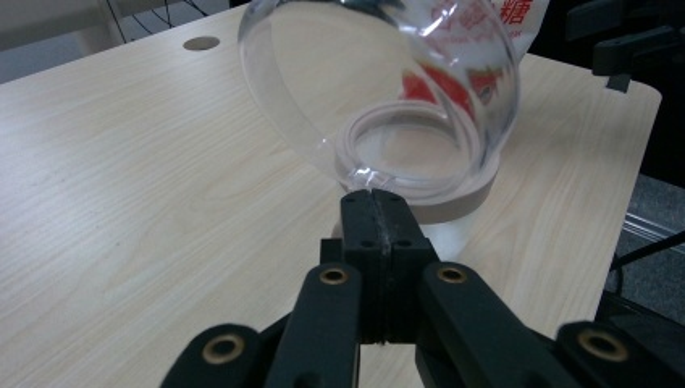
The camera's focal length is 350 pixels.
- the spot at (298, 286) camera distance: 0.222 m
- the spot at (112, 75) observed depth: 0.410 m
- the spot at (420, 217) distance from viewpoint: 0.152 m
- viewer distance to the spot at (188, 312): 0.210 m
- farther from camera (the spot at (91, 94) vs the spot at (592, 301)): the spot at (91, 94)
